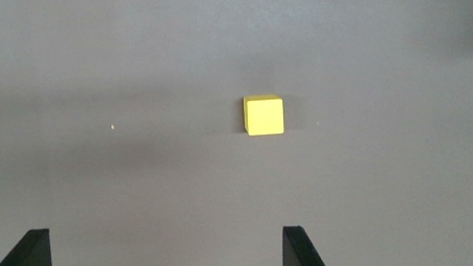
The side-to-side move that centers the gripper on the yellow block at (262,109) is 11 centimetres to the right.
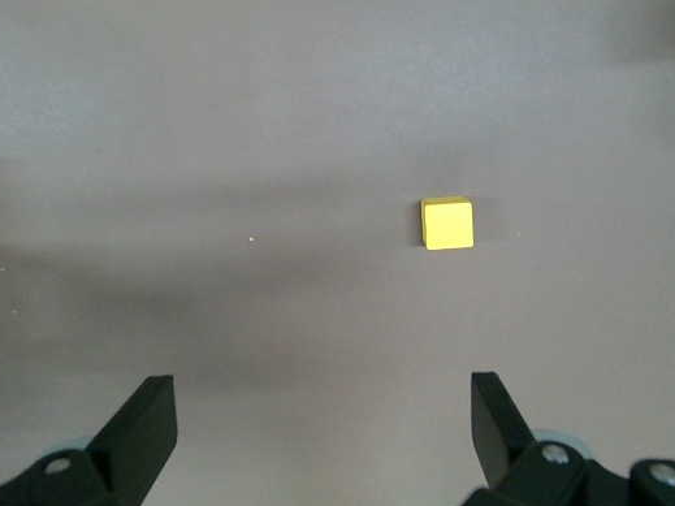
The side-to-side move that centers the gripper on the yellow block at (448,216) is 11 centimetres to the right.
